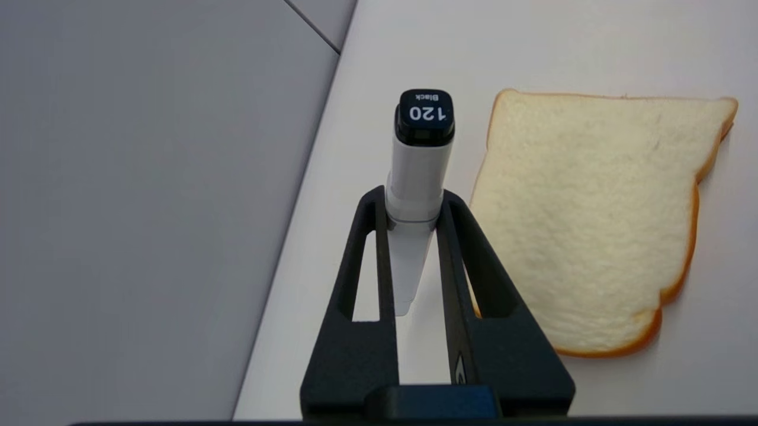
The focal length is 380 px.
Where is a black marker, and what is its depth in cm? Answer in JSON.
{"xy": [419, 154], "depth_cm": 9.8}
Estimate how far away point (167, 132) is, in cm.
24.1
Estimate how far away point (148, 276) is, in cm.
24.4
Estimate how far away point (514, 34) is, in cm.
26.3
